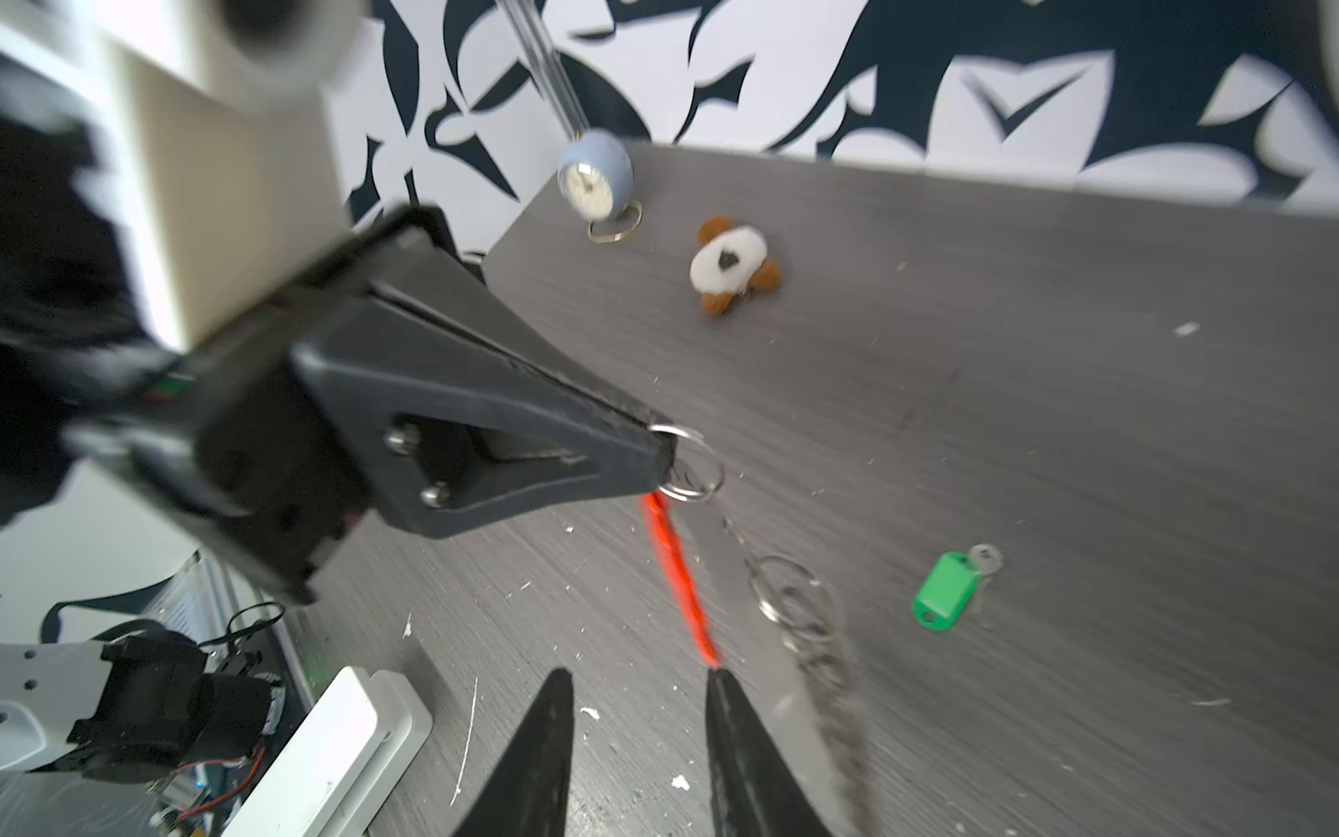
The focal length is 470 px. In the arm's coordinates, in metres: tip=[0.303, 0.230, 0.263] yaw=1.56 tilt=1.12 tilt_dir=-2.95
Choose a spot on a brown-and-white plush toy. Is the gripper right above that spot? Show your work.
Brown-and-white plush toy: at (732, 268)
Spot straight below the gripper: (796, 744)
Gap right in the picture ~ 0.016 m, ignoring height (the point only appears left of the landing spot because of the viewpoint)
Gap up in the picture ~ 0.353 m
Picture right, in the arm's axes = (cos(yaw), sin(yaw)) = (cos(1.56), sin(1.56)) = (0.011, 1.000)
Picture up, in the arm's axes = (-sin(yaw), cos(yaw)) = (-1.000, 0.011)
Move = gap right * picture right + gap up * picture up = 0.016 * (0.011, 1.000) + 0.353 * (-1.000, 0.011) = (-0.353, 0.020) m
Target = tip + move = (0.303, 0.230) + (-0.353, 0.020) = (-0.050, 0.250) m
Length of the move = sqrt((-0.353)**2 + 0.020**2) = 0.354 m
Lined up (within 0.02 m)? 0.354 >= 0.02, so no
